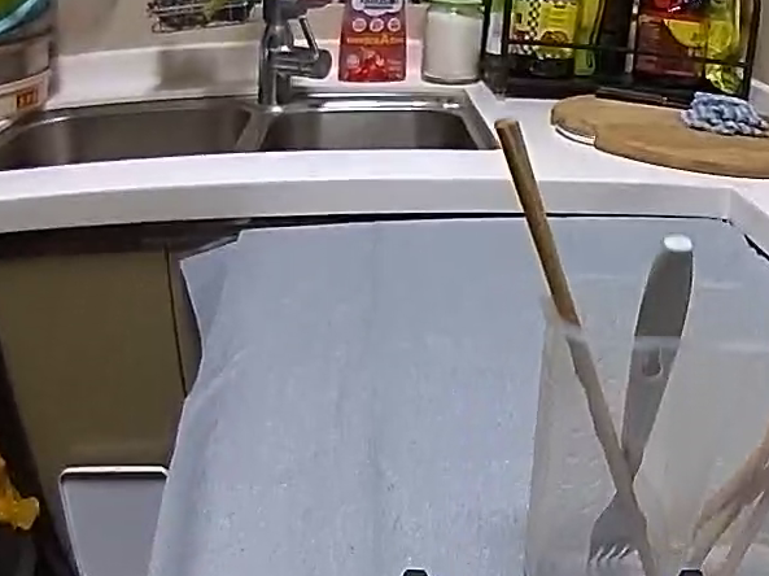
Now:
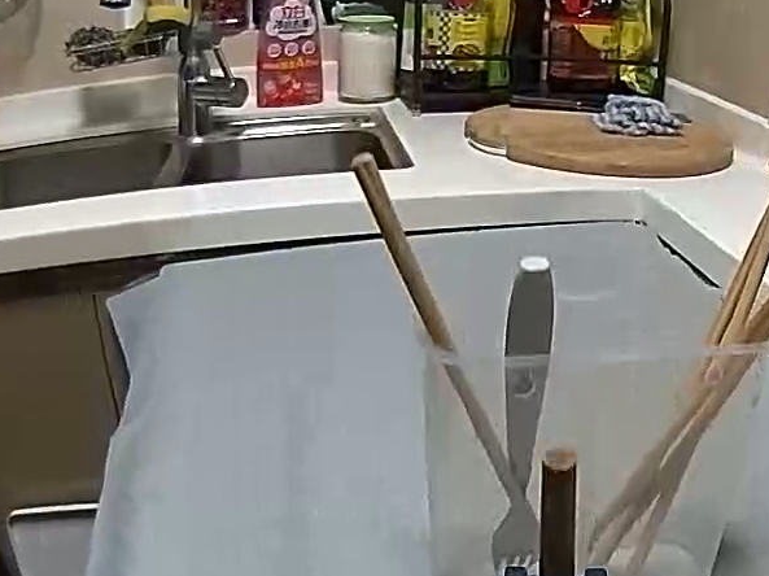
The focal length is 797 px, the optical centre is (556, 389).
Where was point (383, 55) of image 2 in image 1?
[469, 37]
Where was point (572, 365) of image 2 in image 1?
[696, 351]
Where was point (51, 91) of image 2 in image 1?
[129, 51]
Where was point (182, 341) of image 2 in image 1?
[261, 307]
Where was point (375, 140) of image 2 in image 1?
[458, 121]
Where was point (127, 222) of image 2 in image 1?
[205, 184]
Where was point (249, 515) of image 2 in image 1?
[332, 487]
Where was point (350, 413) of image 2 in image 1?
[438, 390]
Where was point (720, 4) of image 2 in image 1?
out of view
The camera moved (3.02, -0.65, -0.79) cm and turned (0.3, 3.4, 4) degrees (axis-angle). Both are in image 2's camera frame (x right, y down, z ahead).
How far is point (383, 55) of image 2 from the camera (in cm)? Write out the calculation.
Same point in image 1: (469, 37)
Lens distortion: too large to triangulate
Depth ≈ 115.0 cm
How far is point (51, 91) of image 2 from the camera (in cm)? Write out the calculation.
Same point in image 1: (129, 51)
Lens distortion: too large to triangulate
Depth ≈ 104.6 cm
